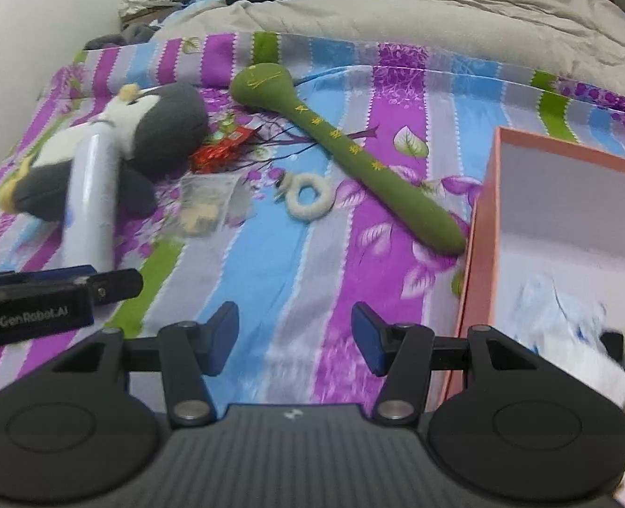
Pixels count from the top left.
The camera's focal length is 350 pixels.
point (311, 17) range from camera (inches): 20.8
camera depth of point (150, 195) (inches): 15.2
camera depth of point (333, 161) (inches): 15.8
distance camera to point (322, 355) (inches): 10.5
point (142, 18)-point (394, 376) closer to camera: point (394, 376)
